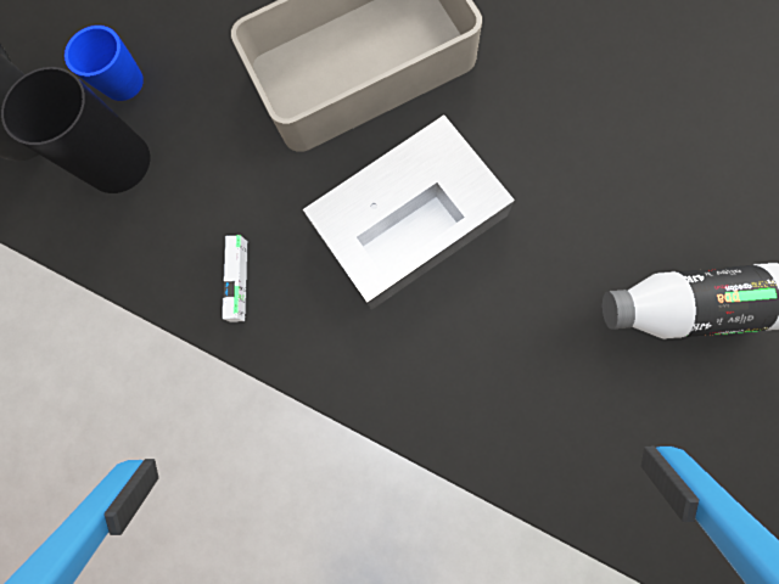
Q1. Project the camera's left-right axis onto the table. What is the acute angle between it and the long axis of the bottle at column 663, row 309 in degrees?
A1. 4

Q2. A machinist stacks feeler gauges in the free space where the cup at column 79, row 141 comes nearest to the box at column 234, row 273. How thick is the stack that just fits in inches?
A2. 4.5

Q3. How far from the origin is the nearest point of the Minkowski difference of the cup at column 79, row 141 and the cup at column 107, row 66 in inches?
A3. 1.1

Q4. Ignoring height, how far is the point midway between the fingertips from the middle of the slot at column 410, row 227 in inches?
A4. 5.9

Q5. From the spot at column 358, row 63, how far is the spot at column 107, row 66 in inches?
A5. 9.0

